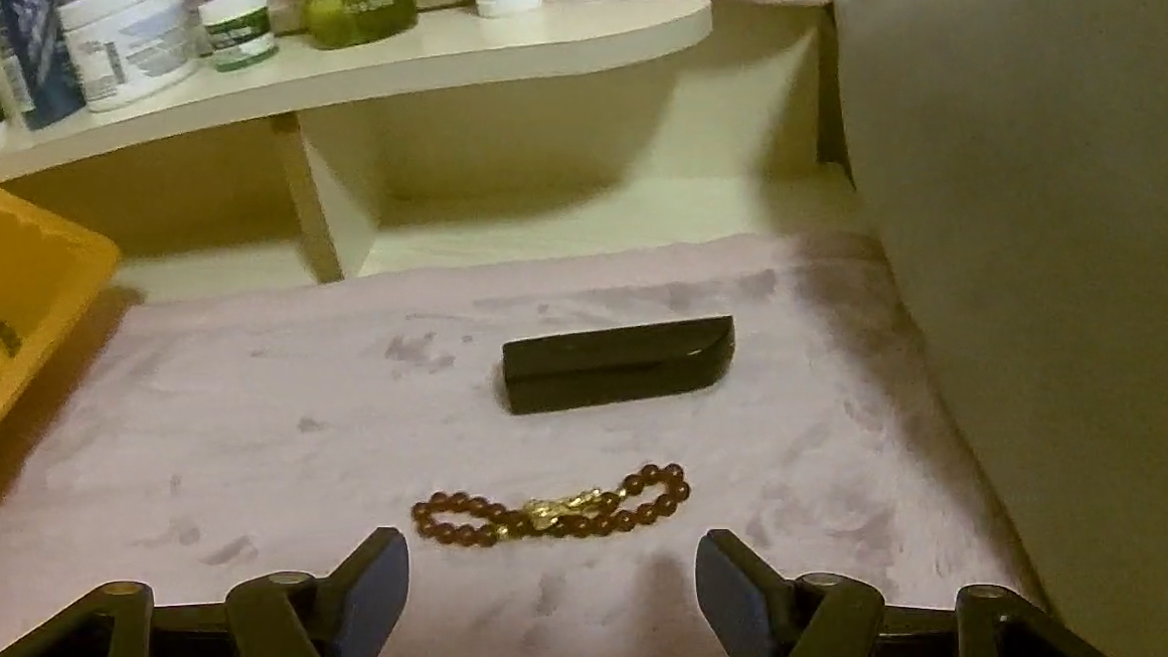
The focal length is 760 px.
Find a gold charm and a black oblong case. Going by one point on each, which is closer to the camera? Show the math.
Gold charm: at (553, 511), depth ≈ 20.6 cm
Black oblong case: at (619, 363), depth ≈ 22.9 cm
Compare the depths: 20.6 < 22.9
Answer: gold charm
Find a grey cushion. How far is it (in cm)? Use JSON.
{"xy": [1107, 122], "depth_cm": 12.9}
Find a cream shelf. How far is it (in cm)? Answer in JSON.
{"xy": [352, 71], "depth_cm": 25.4}
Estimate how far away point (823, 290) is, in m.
0.27
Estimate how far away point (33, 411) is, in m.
0.27
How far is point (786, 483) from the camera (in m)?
0.20
